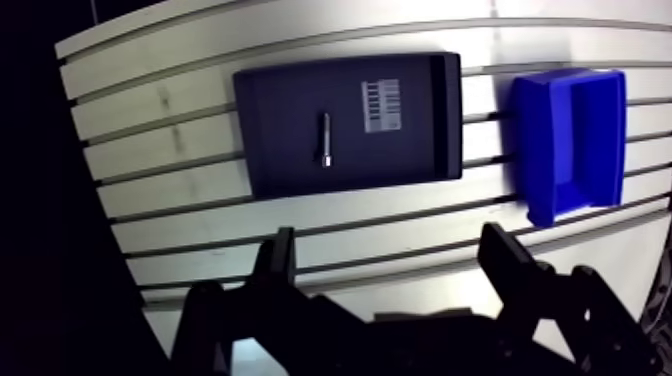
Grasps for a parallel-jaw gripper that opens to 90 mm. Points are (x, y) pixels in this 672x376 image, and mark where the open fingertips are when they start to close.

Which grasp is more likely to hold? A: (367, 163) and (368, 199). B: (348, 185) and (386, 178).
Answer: A

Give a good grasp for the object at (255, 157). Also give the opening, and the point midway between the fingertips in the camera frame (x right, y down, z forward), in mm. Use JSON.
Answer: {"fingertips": [[357, 170], [359, 194]], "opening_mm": 26, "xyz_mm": [37, -9, 386]}

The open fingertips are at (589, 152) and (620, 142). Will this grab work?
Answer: Yes

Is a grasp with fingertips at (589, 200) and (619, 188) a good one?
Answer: No

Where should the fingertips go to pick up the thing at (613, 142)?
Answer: [[546, 56], [555, 98]]

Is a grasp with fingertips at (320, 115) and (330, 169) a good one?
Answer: No

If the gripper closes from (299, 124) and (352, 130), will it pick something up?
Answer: Yes

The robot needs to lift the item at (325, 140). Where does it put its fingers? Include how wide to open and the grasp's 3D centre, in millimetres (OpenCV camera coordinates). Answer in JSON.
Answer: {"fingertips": [[309, 137], [342, 137]], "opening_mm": 31, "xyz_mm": [4, -53, 371]}

